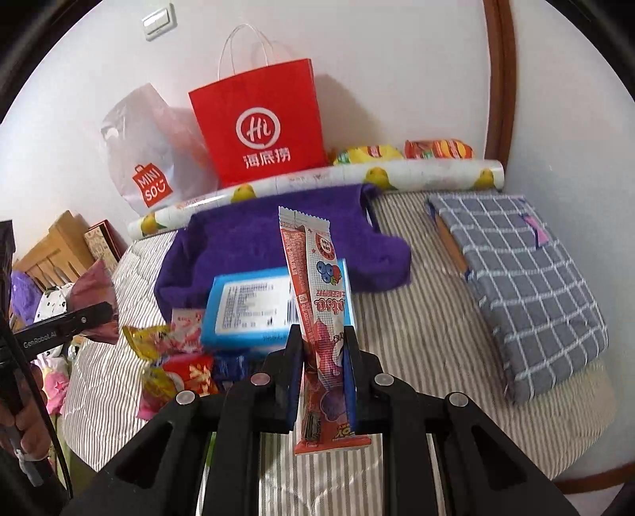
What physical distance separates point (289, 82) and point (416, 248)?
1.142ft

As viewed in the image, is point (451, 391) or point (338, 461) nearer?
point (338, 461)

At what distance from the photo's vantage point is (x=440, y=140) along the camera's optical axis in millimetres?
476

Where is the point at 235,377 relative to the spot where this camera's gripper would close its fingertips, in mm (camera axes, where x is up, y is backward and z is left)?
(-70, -85, 87)

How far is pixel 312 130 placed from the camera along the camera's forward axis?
15.61 inches

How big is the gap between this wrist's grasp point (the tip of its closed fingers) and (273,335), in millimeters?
98

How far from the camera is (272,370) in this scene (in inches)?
3.24

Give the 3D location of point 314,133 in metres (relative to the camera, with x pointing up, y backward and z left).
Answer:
(0.252, -0.400, 0.015)

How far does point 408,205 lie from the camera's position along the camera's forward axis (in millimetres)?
421

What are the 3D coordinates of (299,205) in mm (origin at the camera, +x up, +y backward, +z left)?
(117, -429, 43)

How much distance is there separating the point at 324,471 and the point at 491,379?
0.194 metres

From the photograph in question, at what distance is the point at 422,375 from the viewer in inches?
8.64

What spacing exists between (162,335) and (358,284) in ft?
0.850

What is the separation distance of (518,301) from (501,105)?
530 mm

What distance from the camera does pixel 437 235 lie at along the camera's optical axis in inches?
14.09

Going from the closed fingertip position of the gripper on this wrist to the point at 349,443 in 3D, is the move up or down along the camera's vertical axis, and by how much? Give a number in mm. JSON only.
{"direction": "down", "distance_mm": 41}

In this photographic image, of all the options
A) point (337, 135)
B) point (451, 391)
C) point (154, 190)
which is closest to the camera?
point (451, 391)

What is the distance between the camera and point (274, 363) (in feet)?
0.284

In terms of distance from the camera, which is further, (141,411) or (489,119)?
(489,119)

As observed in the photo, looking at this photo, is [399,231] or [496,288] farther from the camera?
[399,231]

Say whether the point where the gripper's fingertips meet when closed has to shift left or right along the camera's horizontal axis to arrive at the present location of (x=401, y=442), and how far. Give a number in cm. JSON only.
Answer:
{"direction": "right", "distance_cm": 1.9}

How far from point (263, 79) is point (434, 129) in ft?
1.399

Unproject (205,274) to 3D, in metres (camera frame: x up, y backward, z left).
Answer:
(-0.006, -0.360, 0.188)

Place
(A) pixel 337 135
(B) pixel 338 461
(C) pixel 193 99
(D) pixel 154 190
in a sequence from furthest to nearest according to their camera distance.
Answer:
(A) pixel 337 135, (D) pixel 154 190, (C) pixel 193 99, (B) pixel 338 461

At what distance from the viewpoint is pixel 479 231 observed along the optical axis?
0.983ft

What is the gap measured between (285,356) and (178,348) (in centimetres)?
19.8

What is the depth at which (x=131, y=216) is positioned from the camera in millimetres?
622
